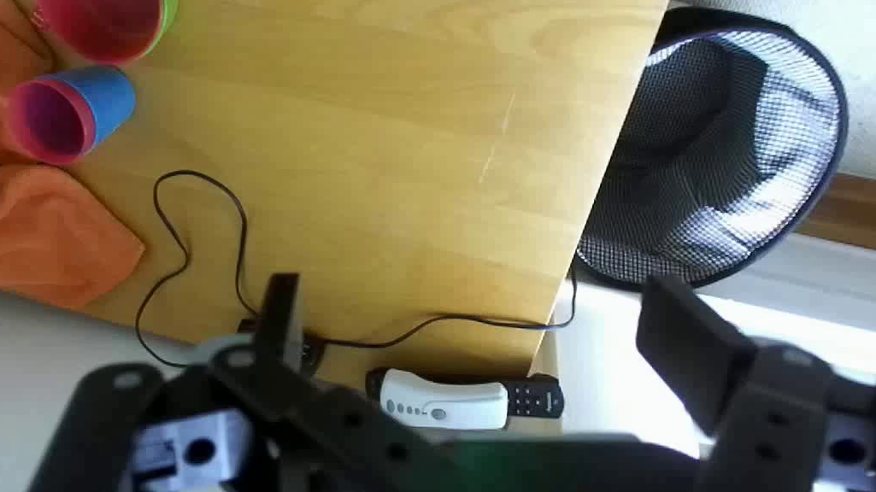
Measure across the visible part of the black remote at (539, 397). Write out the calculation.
True size ≈ 5.8 cm
Opposite edges: (507, 404), (562, 393)
Apparent size = sqrt((562 - 507)^2 + (404 - 393)^2) = 56 px
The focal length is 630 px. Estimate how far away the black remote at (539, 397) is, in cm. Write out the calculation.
Distance from the camera = focal length * true size / apparent size = 630 * 5.8 / 56 = 65.2 cm
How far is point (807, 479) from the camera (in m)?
0.079
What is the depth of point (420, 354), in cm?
70.3
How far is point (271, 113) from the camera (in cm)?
60.3
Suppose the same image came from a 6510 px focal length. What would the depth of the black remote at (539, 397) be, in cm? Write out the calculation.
Distance from the camera = focal length * true size / apparent size = 6510 * 5.8 / 56 = 674.2 cm
